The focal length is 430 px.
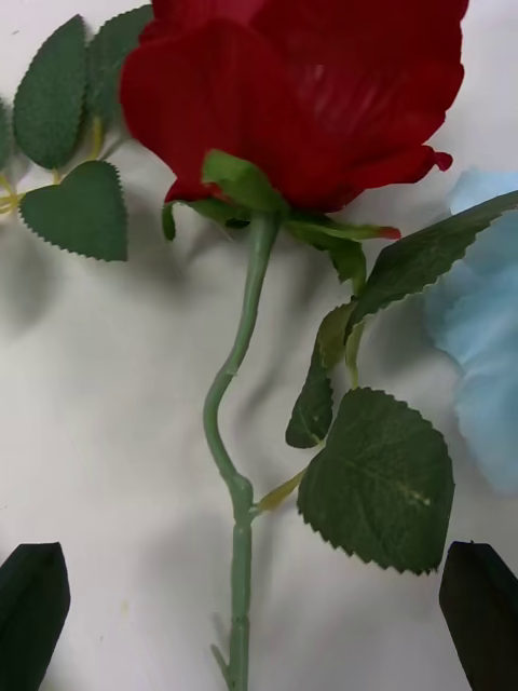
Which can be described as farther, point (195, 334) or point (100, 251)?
point (195, 334)

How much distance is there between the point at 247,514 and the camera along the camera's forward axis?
0.13 meters

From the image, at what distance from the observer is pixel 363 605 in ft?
0.45

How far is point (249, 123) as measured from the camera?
0.303ft

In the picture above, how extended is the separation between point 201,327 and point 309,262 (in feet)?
0.14

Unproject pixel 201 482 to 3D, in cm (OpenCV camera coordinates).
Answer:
(-1.9, 4.6, 14.4)

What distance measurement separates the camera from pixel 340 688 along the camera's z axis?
135 mm

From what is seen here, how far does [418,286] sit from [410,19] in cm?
5.4

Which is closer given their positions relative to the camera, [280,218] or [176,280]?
[280,218]

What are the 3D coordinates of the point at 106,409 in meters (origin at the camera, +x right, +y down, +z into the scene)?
(-0.053, 0.022, 0.149)

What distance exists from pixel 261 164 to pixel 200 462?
9.6cm

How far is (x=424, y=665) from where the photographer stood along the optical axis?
0.436 ft

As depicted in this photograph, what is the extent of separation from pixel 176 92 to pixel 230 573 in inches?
5.55

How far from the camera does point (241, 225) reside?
147mm

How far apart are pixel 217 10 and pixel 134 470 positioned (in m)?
0.13

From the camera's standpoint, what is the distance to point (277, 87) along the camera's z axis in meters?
0.09

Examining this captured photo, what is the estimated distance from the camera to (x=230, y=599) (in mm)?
140

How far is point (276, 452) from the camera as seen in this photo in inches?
5.60

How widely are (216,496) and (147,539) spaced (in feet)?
0.09

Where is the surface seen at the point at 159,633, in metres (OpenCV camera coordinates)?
(-0.033, 0.097, 0.141)

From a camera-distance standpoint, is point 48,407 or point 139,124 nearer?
point 139,124
